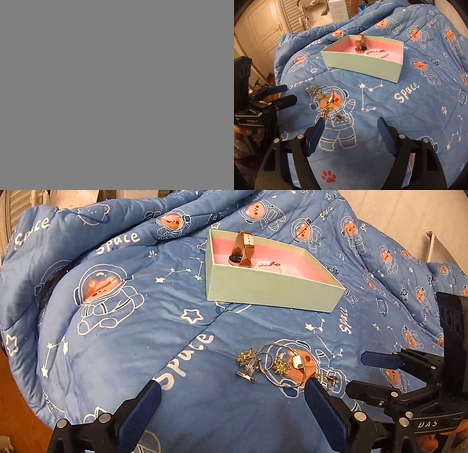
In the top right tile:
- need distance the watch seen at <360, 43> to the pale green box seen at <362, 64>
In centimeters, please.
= 11.0
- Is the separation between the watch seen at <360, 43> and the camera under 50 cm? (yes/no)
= Yes
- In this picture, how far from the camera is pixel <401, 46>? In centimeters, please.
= 22.1
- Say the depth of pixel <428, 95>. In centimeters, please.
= 14.1
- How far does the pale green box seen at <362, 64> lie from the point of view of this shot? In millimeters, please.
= 182
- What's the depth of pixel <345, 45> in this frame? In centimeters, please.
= 29.3
